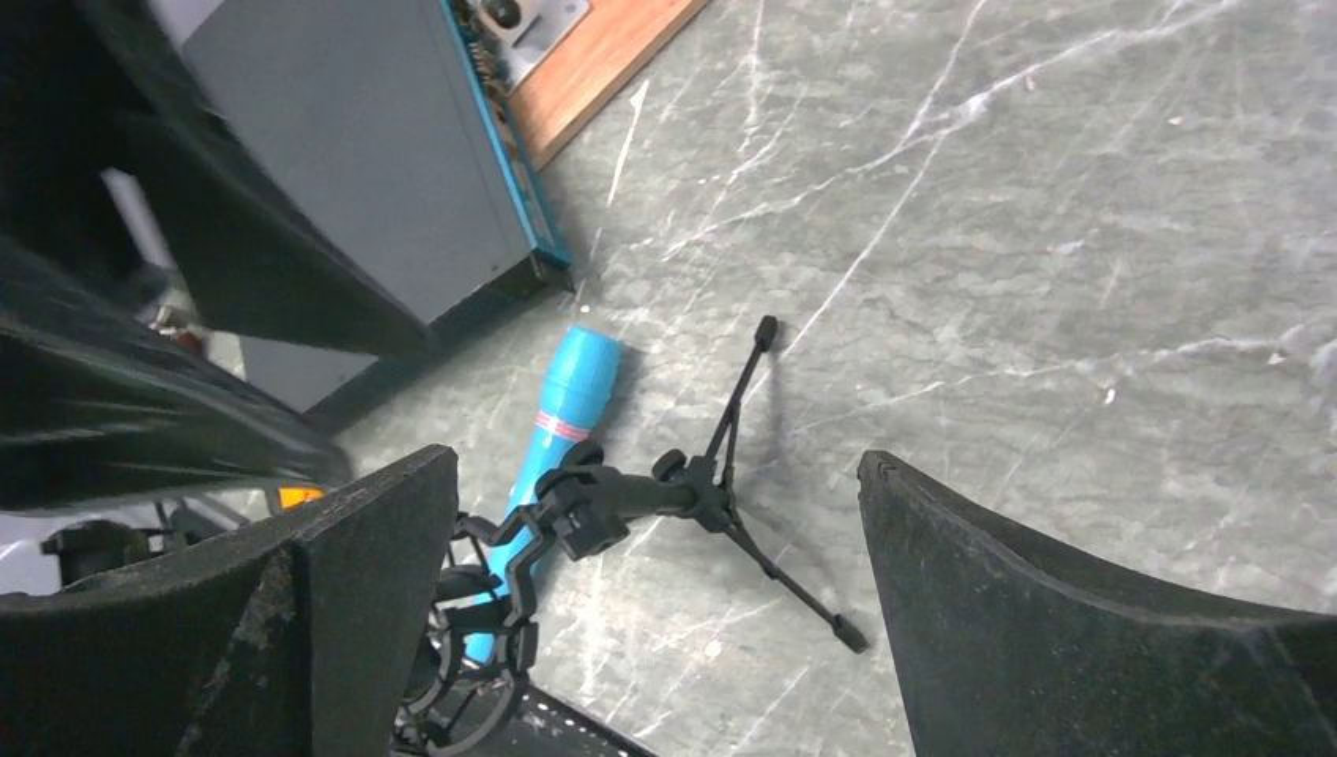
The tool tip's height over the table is 27.6 cm.
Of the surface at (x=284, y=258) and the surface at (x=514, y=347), the surface at (x=284, y=258) is higher.
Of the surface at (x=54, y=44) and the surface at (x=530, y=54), the surface at (x=530, y=54) is lower.
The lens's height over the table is 41.1 cm.
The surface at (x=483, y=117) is 6.2 cm above the table.
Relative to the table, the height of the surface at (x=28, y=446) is 32.9 cm.
